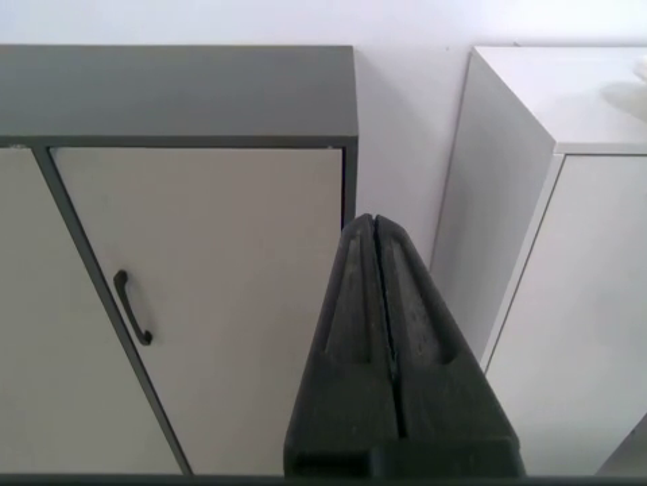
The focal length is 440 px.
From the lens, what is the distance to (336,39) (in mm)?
639

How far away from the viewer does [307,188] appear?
0.424 metres

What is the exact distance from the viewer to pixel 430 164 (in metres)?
0.760

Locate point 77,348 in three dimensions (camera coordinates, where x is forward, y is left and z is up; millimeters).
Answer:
(595, 326, -140)

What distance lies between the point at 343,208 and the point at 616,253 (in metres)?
0.297

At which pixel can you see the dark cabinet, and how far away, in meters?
[131, 88], 0.496 meters

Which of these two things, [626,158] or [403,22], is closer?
[626,158]

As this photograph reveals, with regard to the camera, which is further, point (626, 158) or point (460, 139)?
point (460, 139)

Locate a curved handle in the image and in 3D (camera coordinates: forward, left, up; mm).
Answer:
(130, 309), at (522, 225, -78)

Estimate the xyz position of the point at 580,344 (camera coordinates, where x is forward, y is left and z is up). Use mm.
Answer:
(564, -333, -132)

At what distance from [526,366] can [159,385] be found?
20.37 inches

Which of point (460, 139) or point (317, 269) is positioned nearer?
point (317, 269)

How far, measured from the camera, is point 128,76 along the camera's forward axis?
530 mm

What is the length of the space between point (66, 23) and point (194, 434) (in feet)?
2.132

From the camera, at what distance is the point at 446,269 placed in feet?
2.504

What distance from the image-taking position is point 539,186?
0.423 meters

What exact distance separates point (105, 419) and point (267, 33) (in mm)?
638

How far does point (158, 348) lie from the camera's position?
1.937ft

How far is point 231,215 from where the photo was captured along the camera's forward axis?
448 mm
